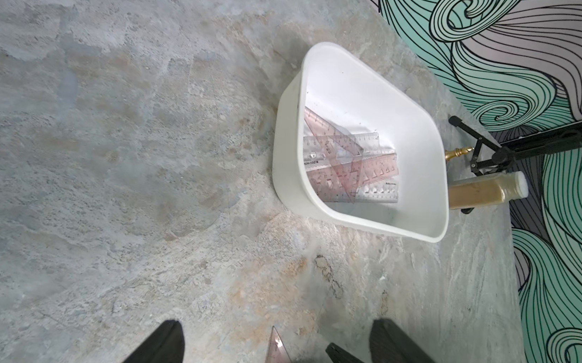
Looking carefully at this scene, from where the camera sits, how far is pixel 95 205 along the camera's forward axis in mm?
158

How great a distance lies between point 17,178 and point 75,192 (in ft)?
0.10

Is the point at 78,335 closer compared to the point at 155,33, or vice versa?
the point at 78,335

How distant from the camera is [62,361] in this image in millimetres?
132

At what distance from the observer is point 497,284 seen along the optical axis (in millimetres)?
534

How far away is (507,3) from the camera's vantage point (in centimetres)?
46.0

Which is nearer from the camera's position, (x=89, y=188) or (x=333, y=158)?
(x=89, y=188)

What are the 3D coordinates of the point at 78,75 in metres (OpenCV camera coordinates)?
(-0.155, -0.072, 0.169)

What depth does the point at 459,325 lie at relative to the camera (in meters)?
0.41

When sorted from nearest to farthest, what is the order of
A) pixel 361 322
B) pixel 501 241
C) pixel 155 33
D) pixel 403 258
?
pixel 155 33 → pixel 361 322 → pixel 403 258 → pixel 501 241

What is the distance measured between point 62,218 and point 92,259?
32mm

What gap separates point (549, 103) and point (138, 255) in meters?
0.89

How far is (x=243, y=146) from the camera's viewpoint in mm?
234

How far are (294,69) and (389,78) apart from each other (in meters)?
0.21

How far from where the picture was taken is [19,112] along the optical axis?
5.75 inches

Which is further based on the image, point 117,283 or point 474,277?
point 474,277

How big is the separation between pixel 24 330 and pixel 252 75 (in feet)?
0.84

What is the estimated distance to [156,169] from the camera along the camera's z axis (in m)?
0.18

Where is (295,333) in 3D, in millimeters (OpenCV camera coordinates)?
(4, 140, 227)

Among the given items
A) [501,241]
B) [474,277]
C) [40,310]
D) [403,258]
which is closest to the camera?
[40,310]

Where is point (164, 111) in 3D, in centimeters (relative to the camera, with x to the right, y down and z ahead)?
(-10.6, -5.4, 19.8)

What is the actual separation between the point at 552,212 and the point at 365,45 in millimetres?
662

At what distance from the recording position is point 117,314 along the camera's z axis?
152mm
